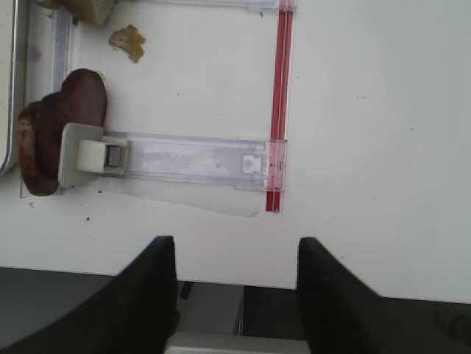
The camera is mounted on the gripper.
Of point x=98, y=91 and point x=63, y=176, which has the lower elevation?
point x=98, y=91
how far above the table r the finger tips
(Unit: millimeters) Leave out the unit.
150
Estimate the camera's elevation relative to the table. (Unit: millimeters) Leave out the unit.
268
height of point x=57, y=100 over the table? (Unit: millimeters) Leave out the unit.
53
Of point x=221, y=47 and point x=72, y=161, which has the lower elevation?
point x=221, y=47
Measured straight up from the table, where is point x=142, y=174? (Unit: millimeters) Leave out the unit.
0
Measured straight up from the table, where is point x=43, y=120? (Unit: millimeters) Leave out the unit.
54
